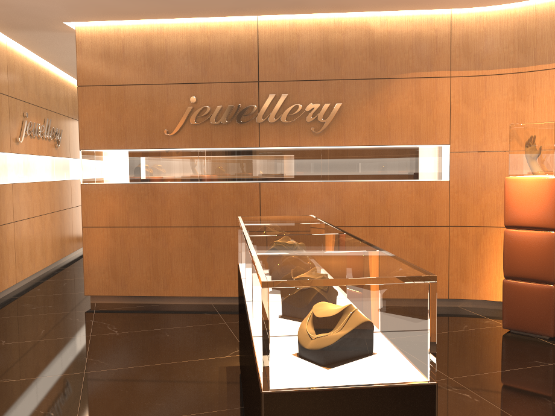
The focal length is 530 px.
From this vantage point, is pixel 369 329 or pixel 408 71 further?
pixel 408 71

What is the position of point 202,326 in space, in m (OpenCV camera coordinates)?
(-0.76, 1.21, 5.48)

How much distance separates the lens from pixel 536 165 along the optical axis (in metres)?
4.91

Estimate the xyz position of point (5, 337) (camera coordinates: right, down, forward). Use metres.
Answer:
(-2.63, 1.25, 5.19)

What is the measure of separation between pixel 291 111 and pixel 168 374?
3.22 m

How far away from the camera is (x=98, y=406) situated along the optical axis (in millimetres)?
3635

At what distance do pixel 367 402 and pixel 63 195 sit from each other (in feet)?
28.3

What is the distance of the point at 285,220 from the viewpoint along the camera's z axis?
12.7 feet

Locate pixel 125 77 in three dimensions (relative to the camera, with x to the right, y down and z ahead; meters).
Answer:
(-1.78, -1.52, 6.22)

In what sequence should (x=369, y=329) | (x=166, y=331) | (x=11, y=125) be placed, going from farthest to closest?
(x=11, y=125), (x=166, y=331), (x=369, y=329)

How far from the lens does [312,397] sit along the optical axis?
180 centimetres

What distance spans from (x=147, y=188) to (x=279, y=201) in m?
1.56

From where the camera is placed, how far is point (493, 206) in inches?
233

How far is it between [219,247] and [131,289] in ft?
3.90

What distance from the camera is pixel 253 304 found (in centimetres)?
224

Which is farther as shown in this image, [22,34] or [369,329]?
[22,34]

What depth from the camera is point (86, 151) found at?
20.8 feet

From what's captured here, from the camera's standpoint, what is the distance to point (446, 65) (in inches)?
233

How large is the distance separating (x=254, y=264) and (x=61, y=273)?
7.15m

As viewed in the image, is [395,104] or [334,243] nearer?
[334,243]

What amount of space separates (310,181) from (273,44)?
161cm

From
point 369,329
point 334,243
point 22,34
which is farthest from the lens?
point 22,34

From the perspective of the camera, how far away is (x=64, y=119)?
31.3 ft
